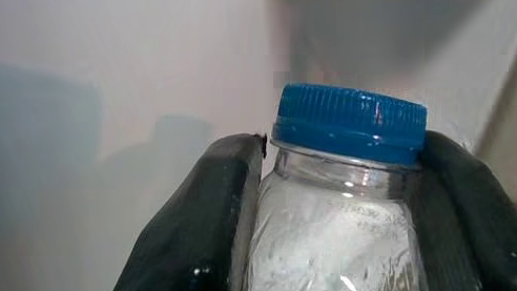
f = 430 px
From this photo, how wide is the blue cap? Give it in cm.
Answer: Around 1.3 centimeters.
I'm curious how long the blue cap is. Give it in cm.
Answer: Around 3.0 centimeters.
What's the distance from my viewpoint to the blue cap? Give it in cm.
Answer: Around 8.1 centimeters.
